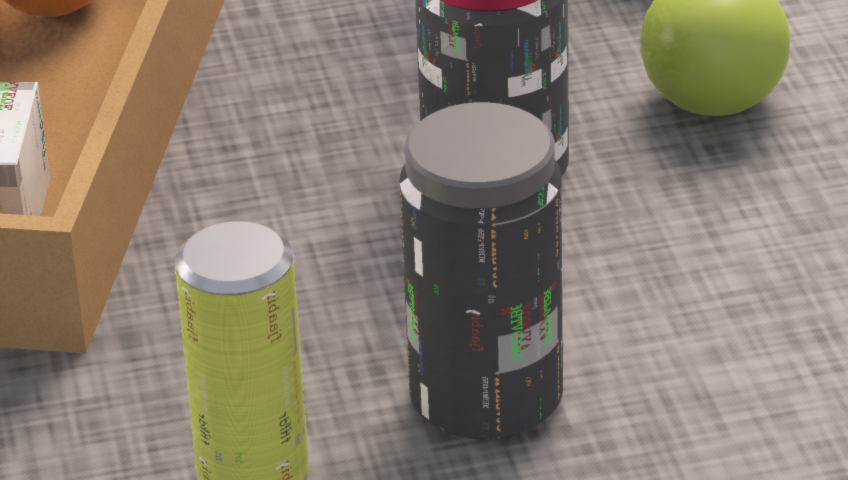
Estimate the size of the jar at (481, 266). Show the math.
Physical size: about 16.1 cm
Opposite edges: (480, 103), (483, 438)
Size in the image = sqrt((483 - 480)^2 + (438 - 103)^2) = 335 px
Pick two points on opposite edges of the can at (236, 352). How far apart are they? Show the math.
Physical size: about 5.2 cm
Opposite edges: (184, 356), (299, 348)
Size in the image = sqrt((299 - 184)^2 + (356 - 348)^2) = 115 px
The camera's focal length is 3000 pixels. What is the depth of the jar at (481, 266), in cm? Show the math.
Depth = focal length * physical size / size in the image = 3000 * 16.1 / 335 = 144.2 cm
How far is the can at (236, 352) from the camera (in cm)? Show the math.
Depth = focal length * physical size / size in the image = 3000 * 5.2 / 115 = 135.7 cm
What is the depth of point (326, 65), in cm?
171.2
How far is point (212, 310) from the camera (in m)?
1.33
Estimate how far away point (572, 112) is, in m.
1.66
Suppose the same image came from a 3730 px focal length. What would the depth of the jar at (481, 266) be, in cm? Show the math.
Depth = focal length * physical size / size in the image = 3730 * 16.1 / 335 = 179.3 cm
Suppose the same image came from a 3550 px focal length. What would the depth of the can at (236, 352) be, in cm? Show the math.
Depth = focal length * physical size / size in the image = 3550 * 5.2 / 115 = 160.5 cm
